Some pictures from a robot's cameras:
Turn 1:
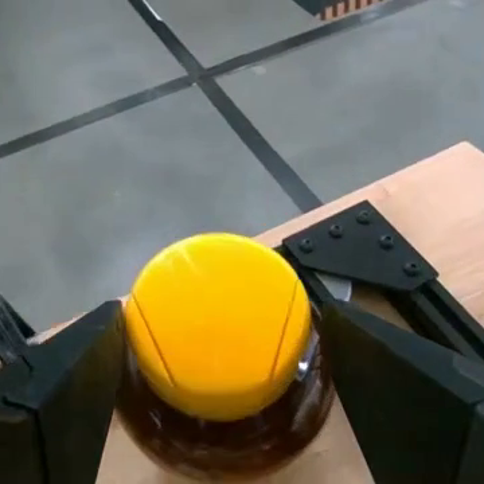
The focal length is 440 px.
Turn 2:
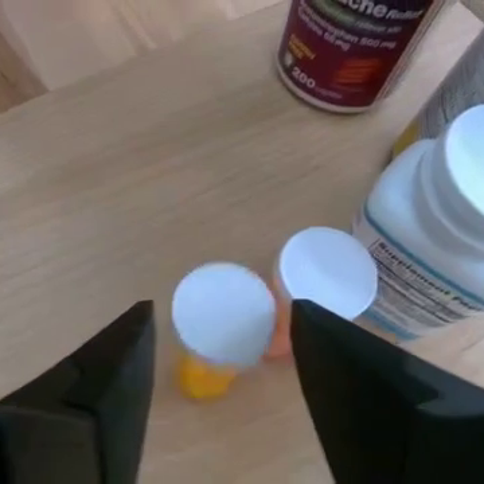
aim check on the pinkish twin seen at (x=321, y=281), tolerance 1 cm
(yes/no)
no
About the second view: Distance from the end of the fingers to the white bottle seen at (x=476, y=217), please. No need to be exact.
6 cm
